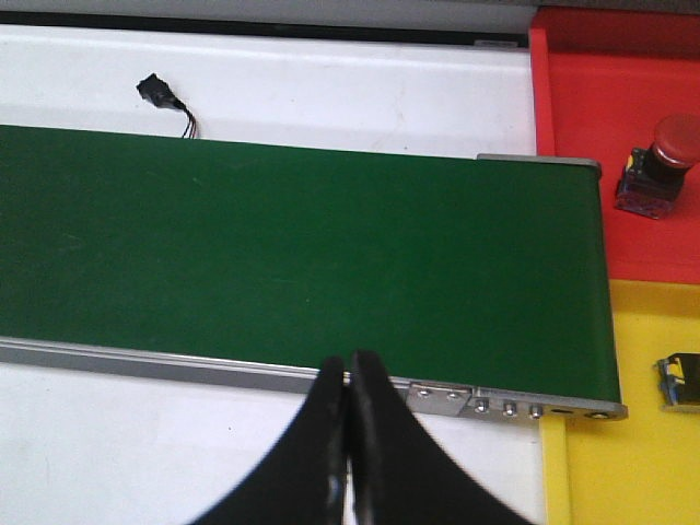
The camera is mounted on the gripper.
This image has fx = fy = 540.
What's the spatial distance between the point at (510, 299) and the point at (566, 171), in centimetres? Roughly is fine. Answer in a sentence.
distance from the point at (510, 299) to the point at (566, 171) is roughly 10 cm
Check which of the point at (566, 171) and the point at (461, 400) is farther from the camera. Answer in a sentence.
Out of the point at (566, 171) and the point at (461, 400), the one further from the camera is the point at (566, 171).
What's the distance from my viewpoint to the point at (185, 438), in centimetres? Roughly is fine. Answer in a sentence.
The camera sees the point at (185, 438) at a depth of 35 cm.
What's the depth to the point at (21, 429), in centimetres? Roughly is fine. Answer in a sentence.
Measured from the camera, the point at (21, 429) is 35 cm away.
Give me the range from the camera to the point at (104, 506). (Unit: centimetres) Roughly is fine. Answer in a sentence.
From where the picture was taken, the point at (104, 506) is about 33 cm away.
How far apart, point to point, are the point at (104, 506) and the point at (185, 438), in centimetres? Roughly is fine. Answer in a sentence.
A straight line from the point at (104, 506) to the point at (185, 438) would be 6 cm long.
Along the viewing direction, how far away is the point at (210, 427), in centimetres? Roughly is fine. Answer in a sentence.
The point at (210, 427) appears at a camera distance of 35 cm.
